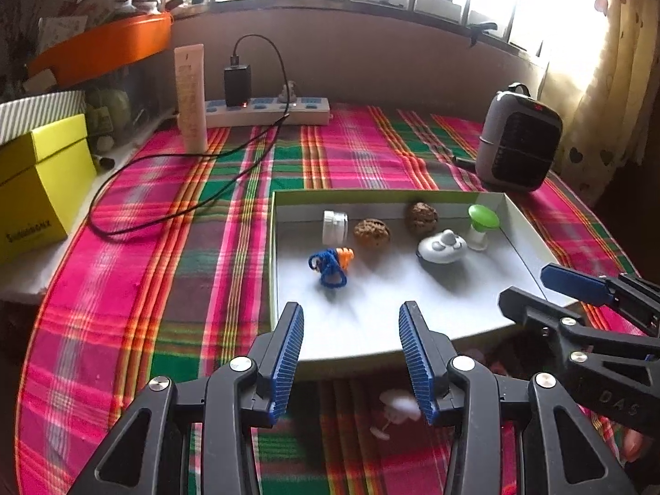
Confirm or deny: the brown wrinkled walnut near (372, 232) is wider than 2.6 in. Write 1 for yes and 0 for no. 0
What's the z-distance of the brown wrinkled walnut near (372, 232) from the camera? ~9 in
